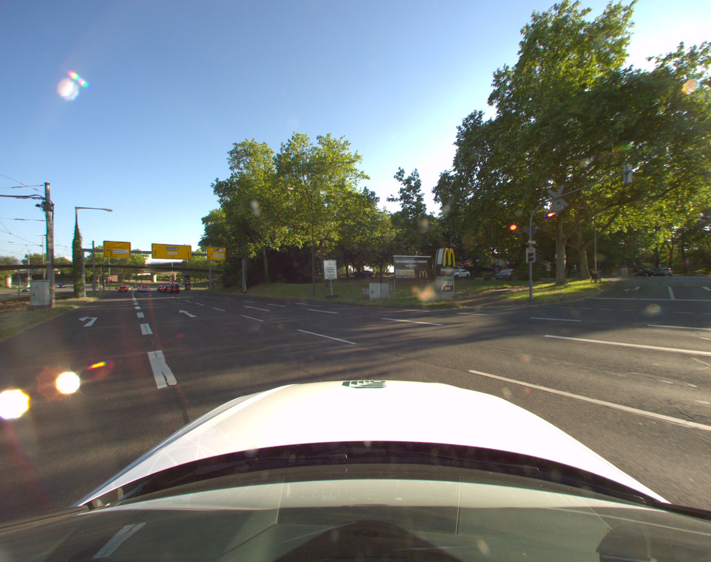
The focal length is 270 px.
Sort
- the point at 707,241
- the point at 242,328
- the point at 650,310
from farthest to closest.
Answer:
the point at 707,241 > the point at 650,310 > the point at 242,328

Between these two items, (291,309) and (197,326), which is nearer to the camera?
(197,326)

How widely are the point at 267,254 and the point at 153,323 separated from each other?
35.7 metres

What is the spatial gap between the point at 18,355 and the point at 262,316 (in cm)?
749

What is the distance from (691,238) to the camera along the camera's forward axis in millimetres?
58517

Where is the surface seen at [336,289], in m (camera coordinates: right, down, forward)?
(-2.60, 1.04, 28.43)

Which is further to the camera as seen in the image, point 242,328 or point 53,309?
point 53,309

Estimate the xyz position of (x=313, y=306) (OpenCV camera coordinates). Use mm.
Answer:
(-3201, 1798, 18153)

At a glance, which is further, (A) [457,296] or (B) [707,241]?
(B) [707,241]

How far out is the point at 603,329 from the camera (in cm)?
737

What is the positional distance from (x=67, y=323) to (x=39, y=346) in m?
6.20

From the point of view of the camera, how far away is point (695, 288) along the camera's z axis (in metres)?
17.8

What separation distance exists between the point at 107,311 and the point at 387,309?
1750 centimetres

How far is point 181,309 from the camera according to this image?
56.2ft

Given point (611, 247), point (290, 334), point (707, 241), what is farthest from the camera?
point (707, 241)

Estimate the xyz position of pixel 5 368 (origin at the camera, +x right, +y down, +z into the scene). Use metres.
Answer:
(-7.04, 1.74, 5.27)

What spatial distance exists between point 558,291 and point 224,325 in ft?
68.7

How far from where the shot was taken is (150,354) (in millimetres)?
6115

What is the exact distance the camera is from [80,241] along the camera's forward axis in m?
29.2

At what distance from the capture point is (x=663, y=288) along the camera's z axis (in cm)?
1898

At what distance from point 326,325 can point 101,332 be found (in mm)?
7787

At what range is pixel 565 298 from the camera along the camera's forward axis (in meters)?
15.3

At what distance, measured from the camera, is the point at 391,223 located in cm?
2007
